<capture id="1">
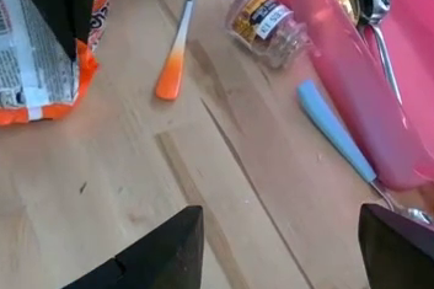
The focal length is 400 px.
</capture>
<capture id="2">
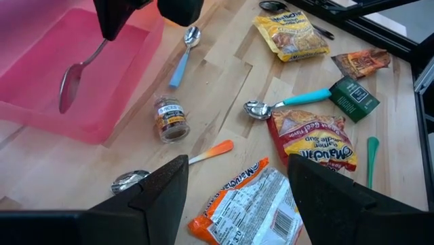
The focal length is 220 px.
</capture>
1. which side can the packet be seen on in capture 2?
Right
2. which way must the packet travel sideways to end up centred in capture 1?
Right
